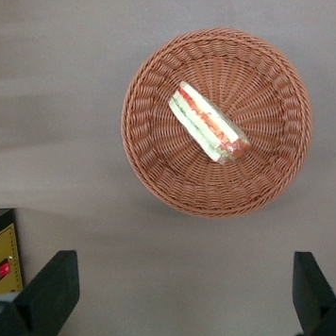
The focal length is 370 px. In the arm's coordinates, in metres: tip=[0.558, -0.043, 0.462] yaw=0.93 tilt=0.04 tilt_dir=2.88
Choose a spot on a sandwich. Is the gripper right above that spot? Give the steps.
Sandwich: pixel (209, 124)
Where the gripper would land: (209, 146)
Offset right in the picture ~ 0.000 m
Offset up in the picture ~ 0.028 m
Picture right, in the arm's axes = (cos(yaw), sin(yaw)) = (cos(0.93), sin(0.93)) = (0.598, 0.802)
Picture up, in the arm's axes = (-sin(yaw), cos(yaw)) = (-0.802, 0.598)
Move = offset right * picture right + offset up * picture up = 0.000 * (0.598, 0.802) + 0.028 * (-0.802, 0.598) = (-0.022, 0.017) m
New position = tip + move = (0.558, -0.043) + (-0.022, 0.017) = (0.536, -0.026) m
Length of the move = sqrt((-0.022)**2 + 0.017**2) = 0.028 m
Lined up (within 0.02 m)? 0.028 >= 0.02, so no
